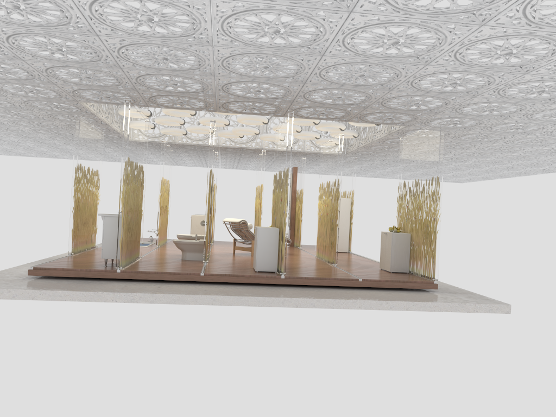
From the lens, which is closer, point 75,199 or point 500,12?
point 500,12

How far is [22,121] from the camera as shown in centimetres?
1109

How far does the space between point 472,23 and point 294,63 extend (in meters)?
2.14

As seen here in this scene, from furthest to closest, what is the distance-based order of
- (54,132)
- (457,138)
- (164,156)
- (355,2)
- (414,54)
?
(54,132) > (164,156) > (457,138) > (414,54) > (355,2)

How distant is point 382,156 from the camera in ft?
46.0

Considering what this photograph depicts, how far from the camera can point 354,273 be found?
840cm

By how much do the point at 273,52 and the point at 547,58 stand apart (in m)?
2.97

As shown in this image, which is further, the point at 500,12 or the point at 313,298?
the point at 313,298

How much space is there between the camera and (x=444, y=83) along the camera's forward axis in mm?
6362

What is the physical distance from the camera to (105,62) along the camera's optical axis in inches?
243

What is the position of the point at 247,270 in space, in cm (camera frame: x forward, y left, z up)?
(801, 50, -103)

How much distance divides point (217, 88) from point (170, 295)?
3094 millimetres

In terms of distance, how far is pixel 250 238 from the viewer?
10.7 meters

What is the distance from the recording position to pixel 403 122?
905 cm

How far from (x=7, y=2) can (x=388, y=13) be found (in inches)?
138

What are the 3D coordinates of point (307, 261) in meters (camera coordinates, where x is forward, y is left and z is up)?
(9.98, -0.60, -1.11)

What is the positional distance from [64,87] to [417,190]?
20.2 ft

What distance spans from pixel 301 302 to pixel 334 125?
17.8 ft

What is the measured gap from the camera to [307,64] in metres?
5.81

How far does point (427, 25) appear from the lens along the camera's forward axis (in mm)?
4463

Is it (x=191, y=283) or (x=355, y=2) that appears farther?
(x=191, y=283)

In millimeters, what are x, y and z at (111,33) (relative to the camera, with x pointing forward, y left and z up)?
(5097, 1762, 1854)

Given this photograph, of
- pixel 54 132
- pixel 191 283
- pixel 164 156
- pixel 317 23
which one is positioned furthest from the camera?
pixel 54 132
